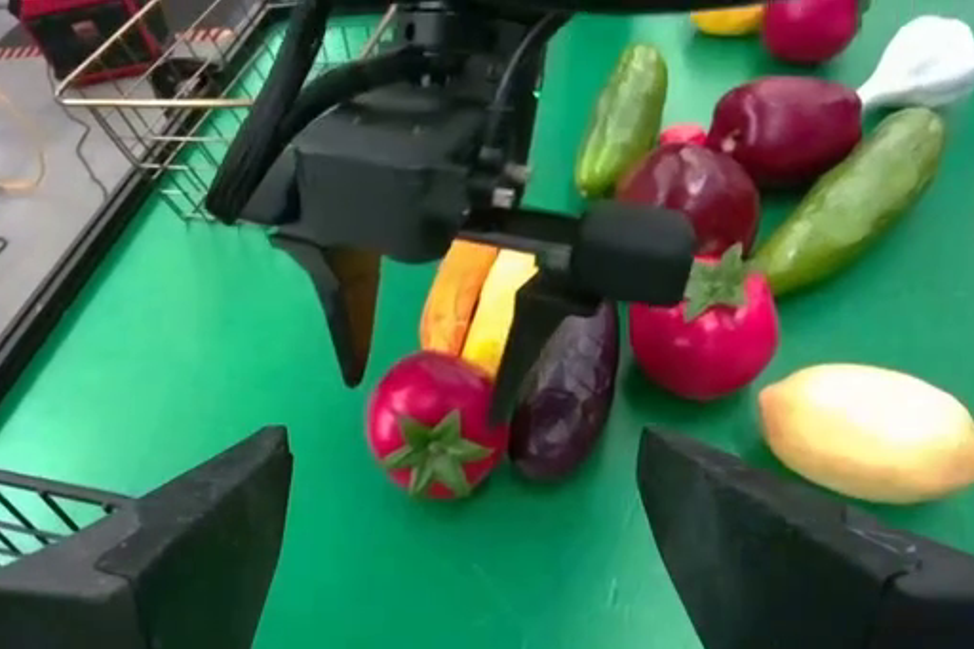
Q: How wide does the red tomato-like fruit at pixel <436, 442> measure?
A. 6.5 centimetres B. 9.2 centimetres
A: A
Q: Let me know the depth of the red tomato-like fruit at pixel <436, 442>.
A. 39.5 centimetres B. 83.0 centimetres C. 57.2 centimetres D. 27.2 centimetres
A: D
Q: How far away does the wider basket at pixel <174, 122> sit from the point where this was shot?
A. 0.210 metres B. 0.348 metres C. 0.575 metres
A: C
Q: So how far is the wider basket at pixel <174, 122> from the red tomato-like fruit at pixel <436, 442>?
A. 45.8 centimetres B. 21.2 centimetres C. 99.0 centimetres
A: A
